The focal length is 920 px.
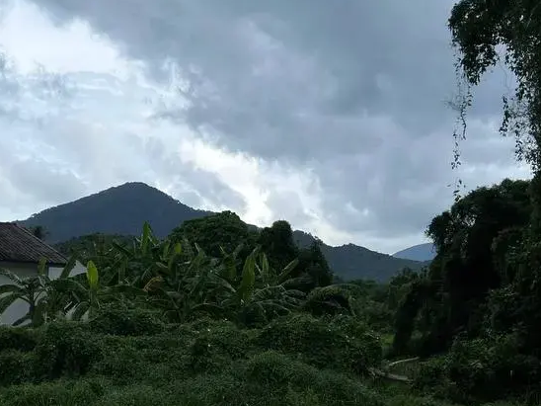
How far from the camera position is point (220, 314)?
18234 millimetres

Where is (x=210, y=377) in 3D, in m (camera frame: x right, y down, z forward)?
(-0.78, 2.26, 11.72)

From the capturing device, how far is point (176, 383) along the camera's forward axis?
1160 cm

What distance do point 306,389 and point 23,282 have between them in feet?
31.4

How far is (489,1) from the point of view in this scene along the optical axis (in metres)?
18.9

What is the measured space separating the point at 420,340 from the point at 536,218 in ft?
28.3

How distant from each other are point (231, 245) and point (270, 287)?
11.6m

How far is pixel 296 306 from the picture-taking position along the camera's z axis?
19.4m

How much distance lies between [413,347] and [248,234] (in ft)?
28.8

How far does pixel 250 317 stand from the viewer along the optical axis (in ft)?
58.8

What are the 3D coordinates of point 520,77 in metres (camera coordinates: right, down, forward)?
(4.17, -2.08, 16.11)

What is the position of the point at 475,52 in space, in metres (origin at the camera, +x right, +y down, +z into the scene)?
(4.07, -2.98, 19.17)

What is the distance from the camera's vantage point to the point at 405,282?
34313 millimetres

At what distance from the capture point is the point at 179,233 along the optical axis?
31.3 meters

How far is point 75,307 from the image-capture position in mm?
18671

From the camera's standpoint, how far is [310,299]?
19.5 meters

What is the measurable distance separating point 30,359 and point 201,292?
5.16 m
